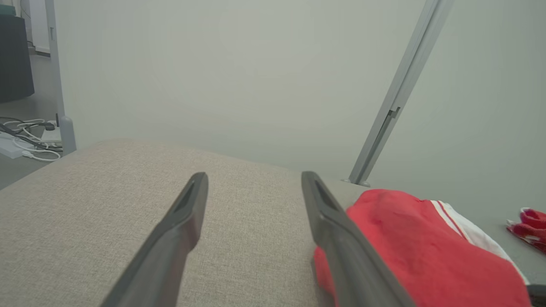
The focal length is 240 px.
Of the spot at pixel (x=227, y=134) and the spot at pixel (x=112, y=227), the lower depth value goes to the spot at pixel (x=112, y=227).
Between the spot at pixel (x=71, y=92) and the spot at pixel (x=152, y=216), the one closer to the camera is the spot at pixel (x=152, y=216).
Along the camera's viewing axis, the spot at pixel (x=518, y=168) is 78.5 centimeters out.
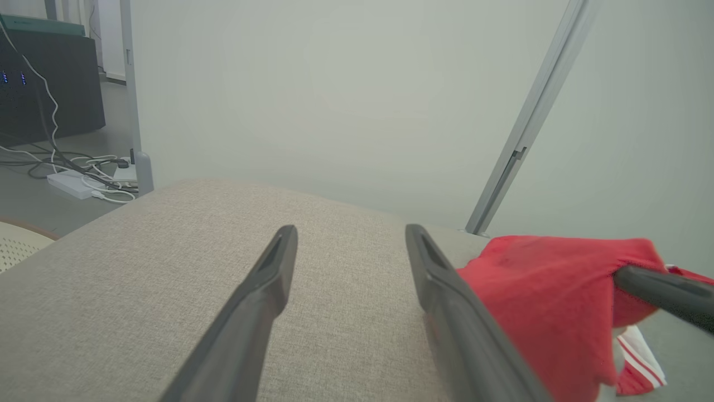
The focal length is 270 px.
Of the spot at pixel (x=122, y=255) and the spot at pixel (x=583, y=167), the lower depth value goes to the spot at pixel (x=122, y=255).
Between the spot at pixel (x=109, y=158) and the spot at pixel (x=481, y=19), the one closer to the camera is the spot at pixel (x=481, y=19).
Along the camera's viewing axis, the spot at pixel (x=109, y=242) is 28.8 centimeters out.
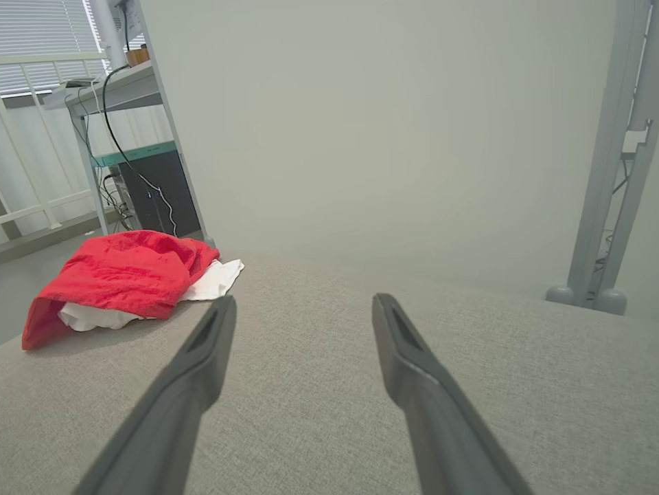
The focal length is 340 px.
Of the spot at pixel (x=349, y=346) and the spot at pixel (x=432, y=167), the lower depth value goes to the spot at pixel (x=349, y=346).
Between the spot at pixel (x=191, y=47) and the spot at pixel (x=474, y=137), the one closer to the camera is the spot at pixel (x=474, y=137).
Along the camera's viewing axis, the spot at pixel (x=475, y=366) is 27.3 centimeters out.
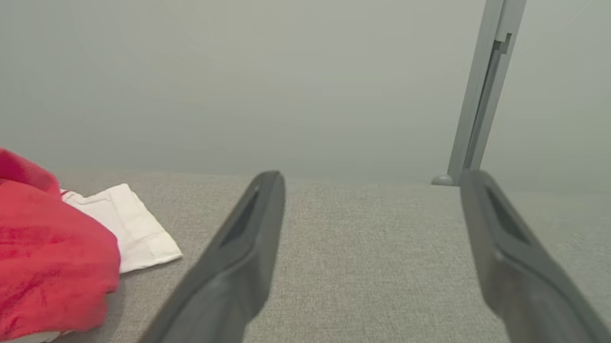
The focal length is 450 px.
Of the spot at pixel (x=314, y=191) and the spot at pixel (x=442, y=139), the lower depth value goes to the spot at pixel (x=314, y=191).
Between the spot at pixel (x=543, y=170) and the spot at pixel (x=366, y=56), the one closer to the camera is the spot at pixel (x=366, y=56).
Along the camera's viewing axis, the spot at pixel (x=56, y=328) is 23.3 centimeters out.
